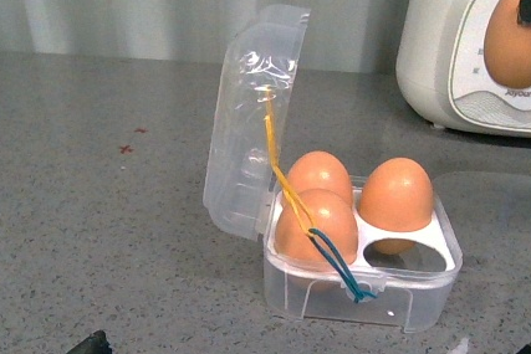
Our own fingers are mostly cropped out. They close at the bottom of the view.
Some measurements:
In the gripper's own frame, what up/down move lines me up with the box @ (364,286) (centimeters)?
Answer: The gripper's vertical error to the box @ (364,286), expressed in its own frame, is 6.2 centimeters down.
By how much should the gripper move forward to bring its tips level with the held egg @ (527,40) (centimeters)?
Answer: About 12.7 centimeters.
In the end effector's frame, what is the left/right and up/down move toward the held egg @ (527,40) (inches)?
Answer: It's 3.6 inches to the right and 1.7 inches up.
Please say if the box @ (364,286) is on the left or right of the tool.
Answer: Right, judging by the image.
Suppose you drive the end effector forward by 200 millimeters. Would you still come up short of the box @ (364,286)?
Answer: Nope.
